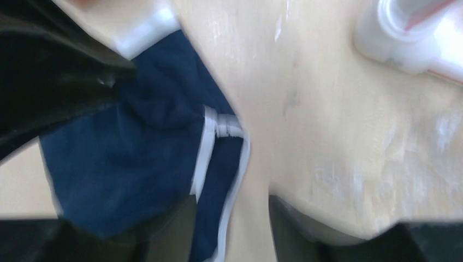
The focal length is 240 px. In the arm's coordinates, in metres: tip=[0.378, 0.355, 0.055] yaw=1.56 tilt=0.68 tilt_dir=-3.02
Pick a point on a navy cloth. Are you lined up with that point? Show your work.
Navy cloth: at (119, 155)
Where the gripper would land if lowered vertically: (237, 177)
Gap right in the picture: about -0.091 m
Gap up in the picture: about 0.017 m
Picture right, in the arm's axes = (cos(yaw), sin(yaw)) = (cos(1.56), sin(1.56)) = (0.011, 1.000)
Picture up, in the arm's axes = (-sin(yaw), cos(yaw)) = (-1.000, 0.011)
Move = gap right * picture right + gap up * picture up = -0.091 * (0.011, 1.000) + 0.017 * (-1.000, 0.011) = (-0.018, -0.091) m
Goal = tip + move = (0.378, 0.355) + (-0.018, -0.091) = (0.360, 0.264) m
Length of the move = sqrt((-0.018)^2 + (-0.091)^2) = 0.093 m
Lined up (within 0.02 m)? 0.093 >= 0.02, so no
